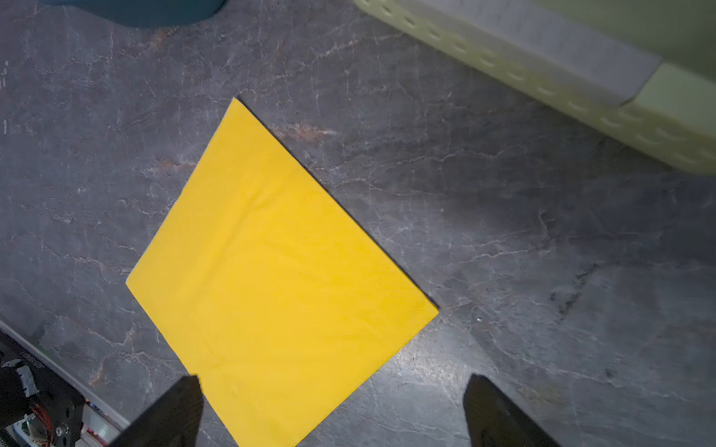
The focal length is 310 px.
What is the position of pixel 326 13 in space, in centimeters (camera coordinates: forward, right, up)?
(19.9, -2.1, 13.0)

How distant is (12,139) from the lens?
330mm

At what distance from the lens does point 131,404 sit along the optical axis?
0.955ft

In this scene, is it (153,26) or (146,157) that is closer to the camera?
(153,26)

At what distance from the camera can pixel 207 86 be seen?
23.3 cm

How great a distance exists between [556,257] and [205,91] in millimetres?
263

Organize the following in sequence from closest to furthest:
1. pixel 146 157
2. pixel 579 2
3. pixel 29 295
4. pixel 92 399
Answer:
pixel 579 2
pixel 146 157
pixel 92 399
pixel 29 295

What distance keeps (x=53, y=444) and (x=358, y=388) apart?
1.294 ft

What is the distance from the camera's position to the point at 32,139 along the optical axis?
1.037 feet

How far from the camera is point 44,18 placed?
295 millimetres

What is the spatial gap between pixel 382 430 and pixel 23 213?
457 millimetres

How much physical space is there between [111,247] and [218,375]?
0.16 meters

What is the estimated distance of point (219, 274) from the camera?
0.24 meters

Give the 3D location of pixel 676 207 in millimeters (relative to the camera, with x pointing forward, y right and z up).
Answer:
(156, 147, 7)

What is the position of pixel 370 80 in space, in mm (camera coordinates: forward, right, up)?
(194, 7, 85)

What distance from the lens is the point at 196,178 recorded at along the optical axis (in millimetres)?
242

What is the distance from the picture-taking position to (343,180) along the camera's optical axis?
20.4 centimetres

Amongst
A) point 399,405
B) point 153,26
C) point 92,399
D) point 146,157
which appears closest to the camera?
point 399,405

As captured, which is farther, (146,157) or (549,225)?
(146,157)

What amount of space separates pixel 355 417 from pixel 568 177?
0.19 meters

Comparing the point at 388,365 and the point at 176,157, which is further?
the point at 176,157

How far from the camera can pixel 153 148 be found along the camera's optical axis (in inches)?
10.11

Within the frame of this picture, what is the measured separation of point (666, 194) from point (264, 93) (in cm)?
23.5
